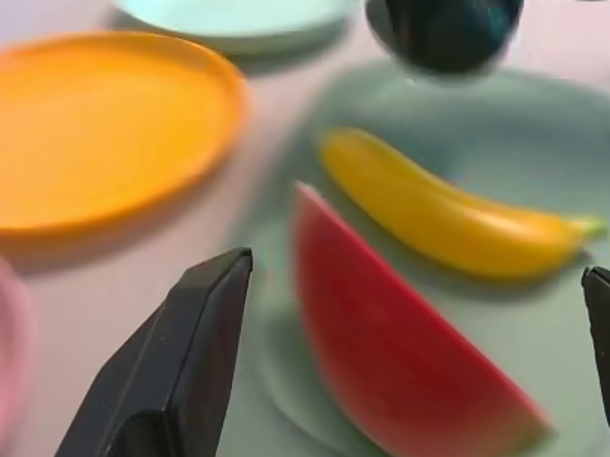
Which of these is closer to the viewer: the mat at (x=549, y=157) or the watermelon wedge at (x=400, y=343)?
the watermelon wedge
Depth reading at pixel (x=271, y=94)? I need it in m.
0.402 m
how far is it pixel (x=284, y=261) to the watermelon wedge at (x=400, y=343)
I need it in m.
0.107 m
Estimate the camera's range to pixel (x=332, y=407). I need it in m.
0.219 m
